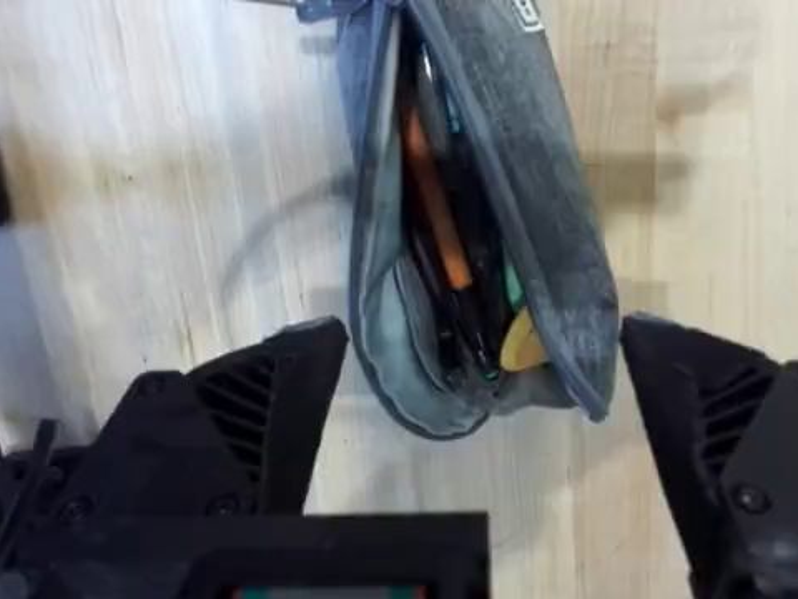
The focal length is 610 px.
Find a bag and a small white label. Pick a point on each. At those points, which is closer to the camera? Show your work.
Bag: at (459, 49), depth ≈ 19.7 cm
Small white label: at (529, 27), depth ≈ 24.0 cm
Comparison: 19.7 < 24.0
Answer: bag
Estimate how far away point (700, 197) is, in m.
0.304
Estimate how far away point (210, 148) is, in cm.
29.4
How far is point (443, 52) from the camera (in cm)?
19.6
